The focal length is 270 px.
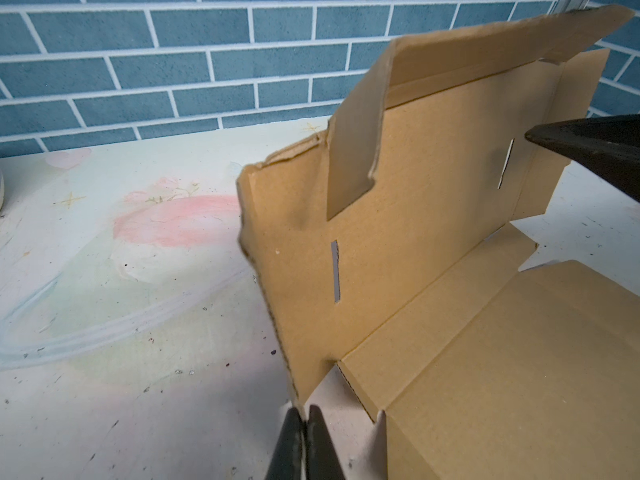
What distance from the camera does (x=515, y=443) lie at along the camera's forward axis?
164mm

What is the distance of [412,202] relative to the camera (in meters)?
0.165

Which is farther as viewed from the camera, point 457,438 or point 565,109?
point 565,109

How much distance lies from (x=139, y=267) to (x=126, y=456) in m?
0.143

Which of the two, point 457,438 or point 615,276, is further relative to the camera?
point 615,276

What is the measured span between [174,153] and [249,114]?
0.498 feet

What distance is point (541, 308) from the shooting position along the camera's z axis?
9.42 inches

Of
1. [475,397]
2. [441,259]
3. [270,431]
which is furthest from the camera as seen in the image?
[441,259]

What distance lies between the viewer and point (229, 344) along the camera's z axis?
19.5cm

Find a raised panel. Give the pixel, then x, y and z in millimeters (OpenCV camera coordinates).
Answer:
[426,199], at (65, -22, 175)

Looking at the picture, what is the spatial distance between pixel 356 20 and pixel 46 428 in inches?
22.05

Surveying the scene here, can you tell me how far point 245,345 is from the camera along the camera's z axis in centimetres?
19.6

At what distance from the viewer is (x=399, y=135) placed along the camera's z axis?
0.137 m

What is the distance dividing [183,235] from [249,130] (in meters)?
0.226

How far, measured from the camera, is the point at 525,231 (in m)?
0.312

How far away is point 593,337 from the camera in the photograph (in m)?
0.222

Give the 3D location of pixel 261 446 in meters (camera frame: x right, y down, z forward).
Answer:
(-0.036, 0.118, 0.154)

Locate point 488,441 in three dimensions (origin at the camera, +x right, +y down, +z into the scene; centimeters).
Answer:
(10.3, 11.5, 16.3)
